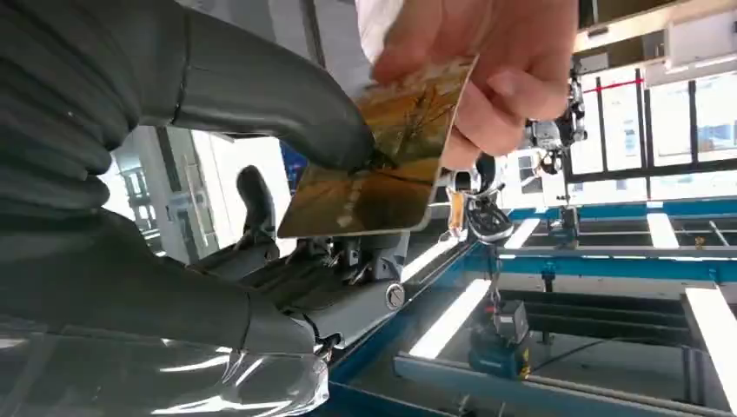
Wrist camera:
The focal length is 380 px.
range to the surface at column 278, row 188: 4.02 metres
